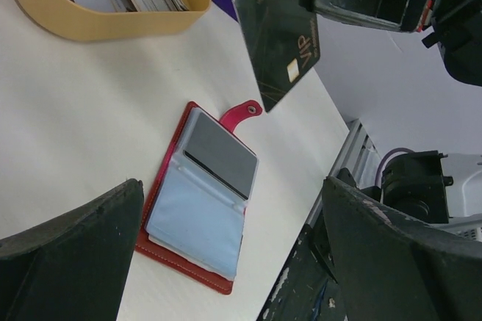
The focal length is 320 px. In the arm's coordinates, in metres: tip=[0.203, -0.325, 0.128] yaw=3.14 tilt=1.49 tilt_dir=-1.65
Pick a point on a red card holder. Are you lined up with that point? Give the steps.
Red card holder: at (249, 109)
Where the gripper would land if lowered vertically: (114, 239)
Error right in the image ≈ 0.106 m
Error up in the image ≈ 0.154 m
Image right, in the arm's axes = (cos(yaw), sin(yaw)) = (cos(3.14), sin(3.14)) = (-1.000, 0.002)
Image up, in the arm's axes = (-sin(yaw), cos(yaw)) = (-0.002, -1.000)
Move = error right × image right + error up × image up = 0.106 × (-1.000, 0.002) + 0.154 × (-0.002, -1.000) = (-0.106, -0.154) m
Target = tip + move = (0.203, -0.325) + (-0.106, -0.154) = (0.097, -0.479) m
Distance to move = √((-0.106)² + (-0.154)²) = 0.187 m
Lined up (within 0.02 m)? 0.187 ≥ 0.02, so no
